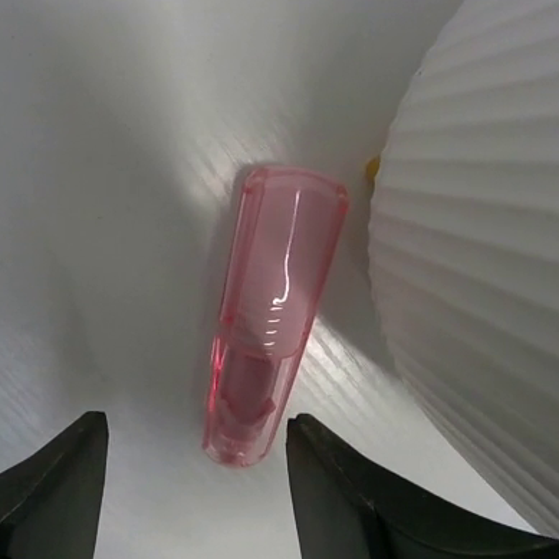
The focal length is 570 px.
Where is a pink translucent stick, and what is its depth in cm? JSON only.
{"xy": [268, 335], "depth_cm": 15.3}
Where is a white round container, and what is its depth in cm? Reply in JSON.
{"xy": [505, 279], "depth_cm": 8.3}
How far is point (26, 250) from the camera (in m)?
0.15
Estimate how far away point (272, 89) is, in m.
0.14
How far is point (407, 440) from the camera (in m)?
0.18
